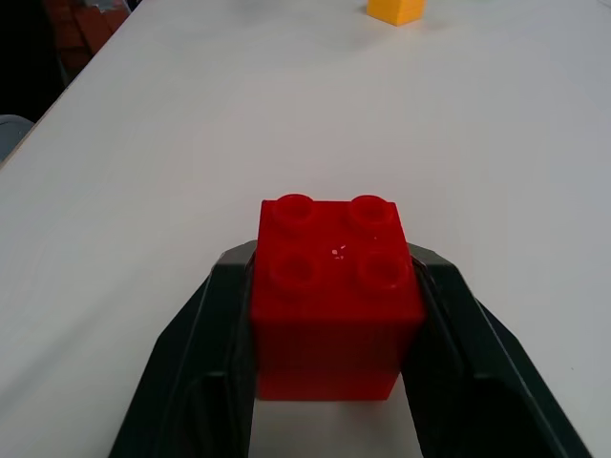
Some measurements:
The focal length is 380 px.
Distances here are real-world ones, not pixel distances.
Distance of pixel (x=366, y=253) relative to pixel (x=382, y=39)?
9 inches

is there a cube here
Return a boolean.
True

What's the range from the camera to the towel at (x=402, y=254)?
Not found

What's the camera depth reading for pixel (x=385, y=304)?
3 inches

